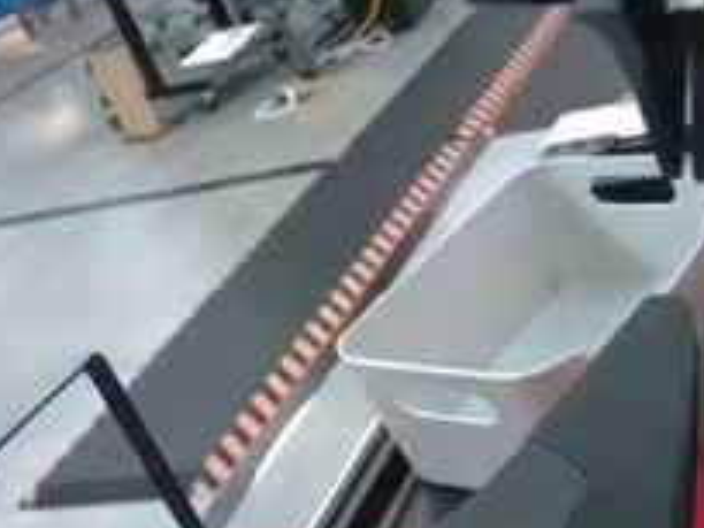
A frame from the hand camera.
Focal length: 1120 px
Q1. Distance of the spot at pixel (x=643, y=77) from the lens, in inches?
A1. 17.2 inches

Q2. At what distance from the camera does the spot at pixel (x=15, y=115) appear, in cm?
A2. 564.6 centimeters

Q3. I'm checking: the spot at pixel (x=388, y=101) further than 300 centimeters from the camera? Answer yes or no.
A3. yes

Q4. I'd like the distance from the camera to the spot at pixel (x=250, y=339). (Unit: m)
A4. 2.764 meters

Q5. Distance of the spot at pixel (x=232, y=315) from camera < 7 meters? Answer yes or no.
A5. yes

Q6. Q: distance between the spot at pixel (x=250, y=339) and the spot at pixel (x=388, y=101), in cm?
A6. 137.6 centimeters

